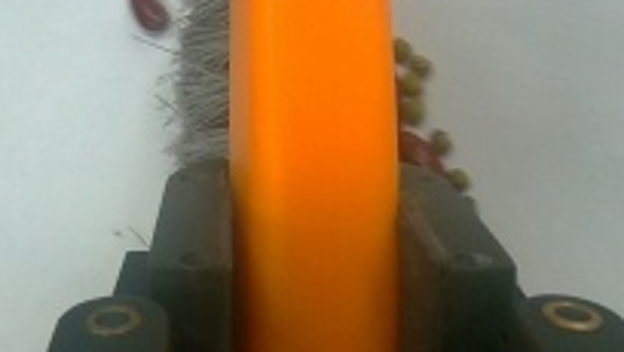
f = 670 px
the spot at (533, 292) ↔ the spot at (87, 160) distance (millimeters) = 109
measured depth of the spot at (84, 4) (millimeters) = 181
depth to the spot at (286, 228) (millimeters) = 83
